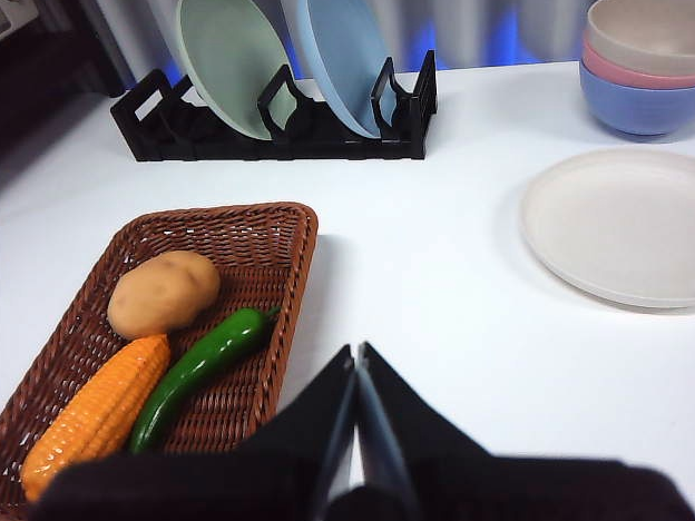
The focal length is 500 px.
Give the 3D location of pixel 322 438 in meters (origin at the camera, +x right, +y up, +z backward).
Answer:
(-0.004, -0.029, -0.083)

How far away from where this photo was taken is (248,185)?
23.93 inches

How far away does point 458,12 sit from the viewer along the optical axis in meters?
0.676

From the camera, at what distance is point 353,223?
52.4 cm

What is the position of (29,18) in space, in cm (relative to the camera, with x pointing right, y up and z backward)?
(-47.0, 35.9, -74.9)

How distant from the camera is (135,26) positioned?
77.2 cm

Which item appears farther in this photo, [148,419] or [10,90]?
[10,90]

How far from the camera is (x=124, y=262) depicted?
18.23 inches

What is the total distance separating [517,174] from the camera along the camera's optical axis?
0.534 metres

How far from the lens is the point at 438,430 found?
0.086 metres

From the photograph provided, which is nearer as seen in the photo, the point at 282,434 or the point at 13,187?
the point at 282,434

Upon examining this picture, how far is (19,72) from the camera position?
0.702m

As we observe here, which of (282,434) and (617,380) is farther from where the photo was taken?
(617,380)

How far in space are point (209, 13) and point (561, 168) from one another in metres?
0.424

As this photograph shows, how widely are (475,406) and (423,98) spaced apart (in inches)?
14.40

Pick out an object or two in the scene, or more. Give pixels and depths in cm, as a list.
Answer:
- flat cream plate [622,223]: 44.7 cm
- brown woven wicker basket [284,317]: 35.8 cm
- black plate rack [272,133]: 61.6 cm
- plain white tabletop [438,284]: 44.3 cm
- pale green plate [224,61]: 60.1 cm
- light blue plate [346,52]: 58.4 cm

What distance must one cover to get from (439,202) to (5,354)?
0.443 meters

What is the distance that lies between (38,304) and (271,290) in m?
0.253
